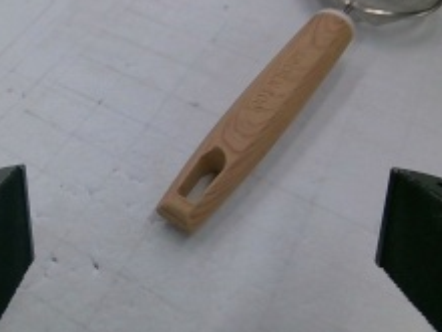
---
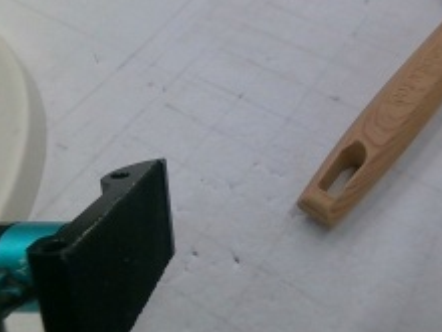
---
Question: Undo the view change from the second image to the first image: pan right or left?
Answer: left

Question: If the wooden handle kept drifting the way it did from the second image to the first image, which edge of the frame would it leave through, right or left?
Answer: left

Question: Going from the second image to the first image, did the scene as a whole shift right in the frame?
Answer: no

